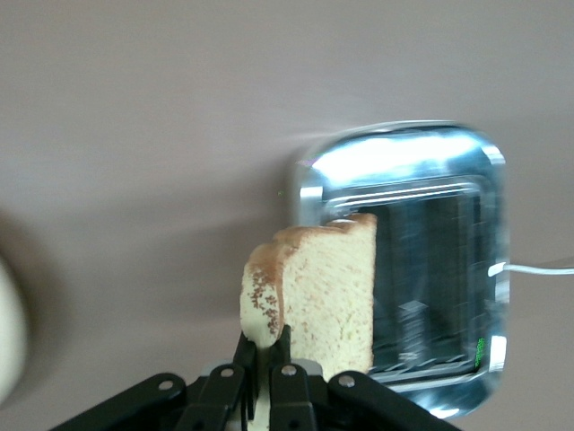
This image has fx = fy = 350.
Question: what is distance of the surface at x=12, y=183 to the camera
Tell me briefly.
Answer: That's 40.6 centimetres.

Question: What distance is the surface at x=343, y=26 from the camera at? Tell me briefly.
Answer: Roughly 39.5 centimetres from the viewpoint.

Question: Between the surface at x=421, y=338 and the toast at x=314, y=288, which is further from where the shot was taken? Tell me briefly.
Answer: The surface at x=421, y=338 is deeper.

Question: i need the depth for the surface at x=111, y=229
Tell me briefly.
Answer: Around 42.3 centimetres.

